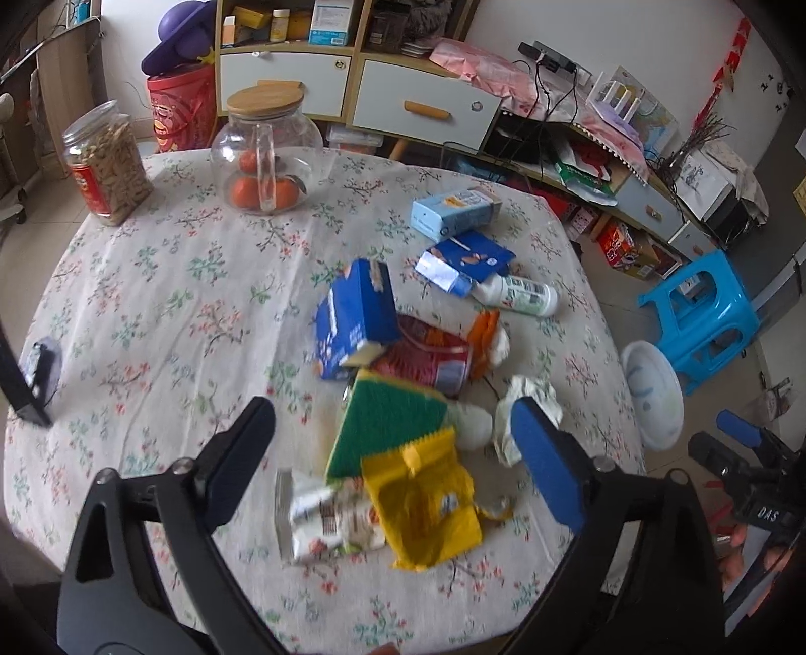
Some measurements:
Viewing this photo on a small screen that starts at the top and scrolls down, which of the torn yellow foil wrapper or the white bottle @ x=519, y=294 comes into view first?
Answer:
the white bottle
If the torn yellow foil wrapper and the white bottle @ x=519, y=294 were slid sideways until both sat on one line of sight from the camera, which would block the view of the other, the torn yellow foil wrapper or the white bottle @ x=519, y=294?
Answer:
the torn yellow foil wrapper
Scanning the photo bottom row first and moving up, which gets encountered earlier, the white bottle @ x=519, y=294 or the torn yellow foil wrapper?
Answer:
the torn yellow foil wrapper
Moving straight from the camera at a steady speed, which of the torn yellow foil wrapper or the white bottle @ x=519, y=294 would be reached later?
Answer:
the white bottle
